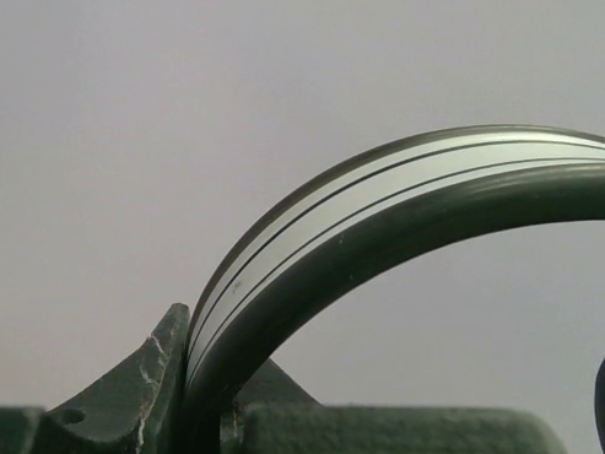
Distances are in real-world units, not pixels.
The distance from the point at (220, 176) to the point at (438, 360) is 0.262 meters.
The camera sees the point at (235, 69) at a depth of 0.478 meters.
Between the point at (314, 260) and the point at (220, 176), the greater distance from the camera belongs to the point at (220, 176).
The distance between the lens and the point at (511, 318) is 0.502 meters.
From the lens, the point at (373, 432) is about 0.033 meters away.
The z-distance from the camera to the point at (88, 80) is 0.473 meters.
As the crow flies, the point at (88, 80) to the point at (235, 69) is 0.135 meters.
